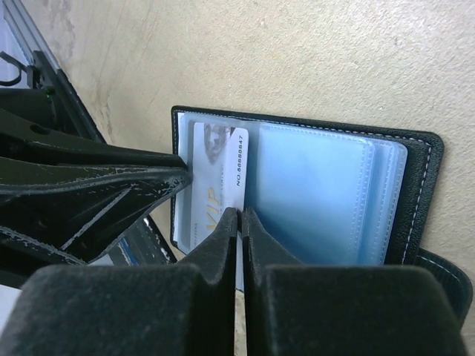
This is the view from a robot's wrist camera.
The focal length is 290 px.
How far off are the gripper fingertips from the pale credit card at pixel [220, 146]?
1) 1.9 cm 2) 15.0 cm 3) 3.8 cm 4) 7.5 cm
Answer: 3) 3.8 cm
